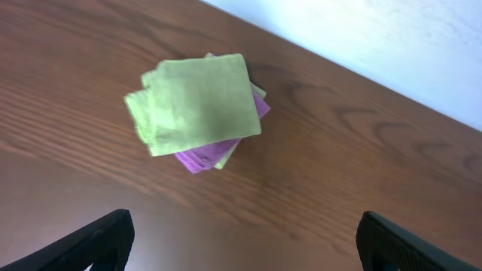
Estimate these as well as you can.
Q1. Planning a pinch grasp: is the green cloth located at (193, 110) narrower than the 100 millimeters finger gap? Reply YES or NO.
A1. NO.

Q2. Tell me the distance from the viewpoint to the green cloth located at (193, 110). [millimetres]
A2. Roughly 314 millimeters.

